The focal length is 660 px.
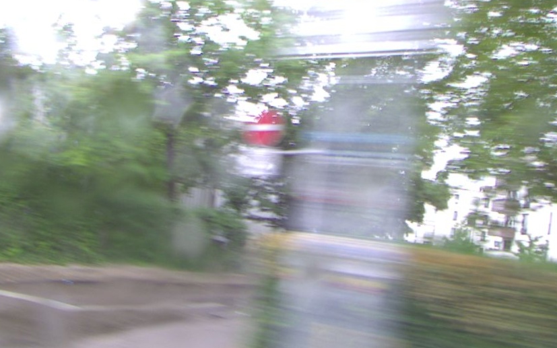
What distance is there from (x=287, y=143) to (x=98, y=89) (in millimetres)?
11584

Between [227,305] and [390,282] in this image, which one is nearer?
[390,282]

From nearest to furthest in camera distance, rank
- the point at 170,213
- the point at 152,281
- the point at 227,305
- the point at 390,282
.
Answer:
1. the point at 390,282
2. the point at 227,305
3. the point at 152,281
4. the point at 170,213

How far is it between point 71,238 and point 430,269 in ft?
47.5

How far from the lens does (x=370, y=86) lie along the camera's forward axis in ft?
7.99

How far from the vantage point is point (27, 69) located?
67.6ft

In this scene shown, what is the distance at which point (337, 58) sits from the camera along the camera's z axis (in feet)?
7.53

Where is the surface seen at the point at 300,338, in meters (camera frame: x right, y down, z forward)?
(0.24, 1.70, 7.00)

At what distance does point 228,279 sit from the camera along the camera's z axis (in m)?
23.0

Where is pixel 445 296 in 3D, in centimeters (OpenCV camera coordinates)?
(157, 111, 618)

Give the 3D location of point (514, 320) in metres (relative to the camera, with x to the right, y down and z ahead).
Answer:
(2.13, 1.27, 5.91)

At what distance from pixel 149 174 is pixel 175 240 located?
100 inches

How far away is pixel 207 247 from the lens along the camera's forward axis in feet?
78.1

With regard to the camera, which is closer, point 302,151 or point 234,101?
point 234,101

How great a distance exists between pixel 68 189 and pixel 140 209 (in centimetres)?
282

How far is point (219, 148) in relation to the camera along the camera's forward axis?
1040 inches

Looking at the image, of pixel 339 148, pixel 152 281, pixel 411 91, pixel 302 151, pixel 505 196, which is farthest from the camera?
pixel 339 148

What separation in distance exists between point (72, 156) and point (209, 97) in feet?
24.3

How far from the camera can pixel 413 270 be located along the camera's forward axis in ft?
21.0

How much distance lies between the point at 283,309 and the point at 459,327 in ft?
6.33

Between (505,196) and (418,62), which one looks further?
(505,196)

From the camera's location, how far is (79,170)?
18307 millimetres

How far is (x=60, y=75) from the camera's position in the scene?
22202 millimetres
